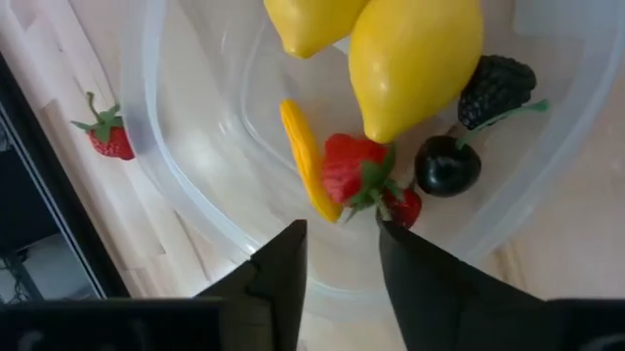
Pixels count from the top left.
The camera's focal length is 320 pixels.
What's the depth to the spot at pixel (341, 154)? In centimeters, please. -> Approx. 13.4 cm
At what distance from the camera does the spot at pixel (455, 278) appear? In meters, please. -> Approx. 0.065 m
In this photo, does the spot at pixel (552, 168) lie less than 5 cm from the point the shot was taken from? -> No
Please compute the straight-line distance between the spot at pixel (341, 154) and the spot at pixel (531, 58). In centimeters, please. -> Approx. 8.1 cm
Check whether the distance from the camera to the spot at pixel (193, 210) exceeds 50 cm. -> No
